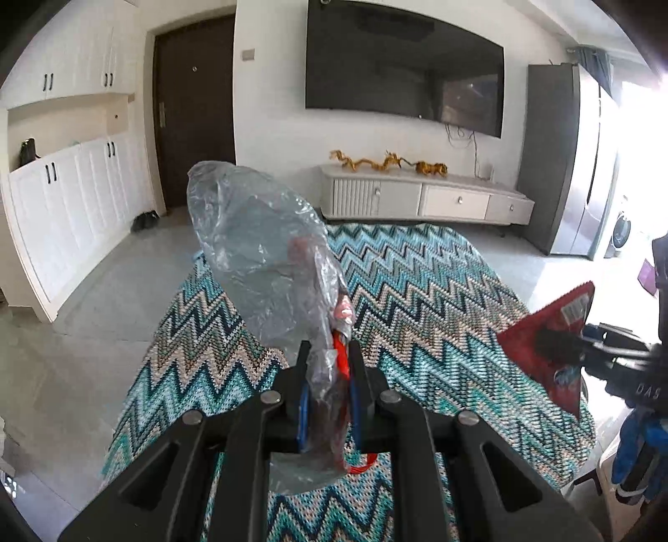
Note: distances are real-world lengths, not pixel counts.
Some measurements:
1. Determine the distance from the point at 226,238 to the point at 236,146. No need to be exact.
Roughly 1775 millimetres.
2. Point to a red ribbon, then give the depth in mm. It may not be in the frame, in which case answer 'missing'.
342,359, 101 millimetres
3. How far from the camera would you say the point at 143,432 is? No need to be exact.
181 millimetres or so.
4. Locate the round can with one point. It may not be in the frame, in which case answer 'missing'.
missing
